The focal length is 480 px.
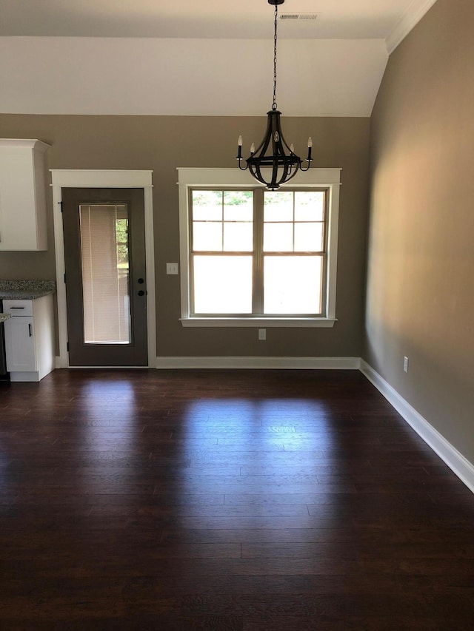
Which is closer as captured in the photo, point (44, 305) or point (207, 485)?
point (207, 485)

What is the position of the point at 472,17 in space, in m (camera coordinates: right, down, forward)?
(1.40, -1.77, 2.83)

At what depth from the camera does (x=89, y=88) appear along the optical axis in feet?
15.2

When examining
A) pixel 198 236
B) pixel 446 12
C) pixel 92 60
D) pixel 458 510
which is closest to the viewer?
pixel 458 510

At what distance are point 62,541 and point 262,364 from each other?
3313 mm

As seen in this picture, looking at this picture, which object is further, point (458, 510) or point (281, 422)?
point (281, 422)

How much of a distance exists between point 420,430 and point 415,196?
180cm

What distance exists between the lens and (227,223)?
521cm

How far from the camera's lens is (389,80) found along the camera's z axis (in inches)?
172

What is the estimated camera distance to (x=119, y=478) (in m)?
2.94

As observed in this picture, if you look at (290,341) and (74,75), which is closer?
(74,75)

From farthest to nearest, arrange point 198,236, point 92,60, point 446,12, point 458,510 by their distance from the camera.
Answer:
point 198,236 > point 92,60 > point 446,12 > point 458,510

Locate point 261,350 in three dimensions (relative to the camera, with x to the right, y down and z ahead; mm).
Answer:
(281, 394, 5383)

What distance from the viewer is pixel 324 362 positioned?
5.40 m

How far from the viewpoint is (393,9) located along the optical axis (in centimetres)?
374

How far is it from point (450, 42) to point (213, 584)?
137 inches

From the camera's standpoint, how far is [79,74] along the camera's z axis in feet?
14.8

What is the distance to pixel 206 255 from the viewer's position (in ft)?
17.3

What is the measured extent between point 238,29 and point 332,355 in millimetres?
3371

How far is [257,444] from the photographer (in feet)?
11.2

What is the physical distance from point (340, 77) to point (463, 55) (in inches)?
72.5

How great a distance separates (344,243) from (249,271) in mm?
1080

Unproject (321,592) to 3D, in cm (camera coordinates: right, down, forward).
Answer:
(35, 116, 199)
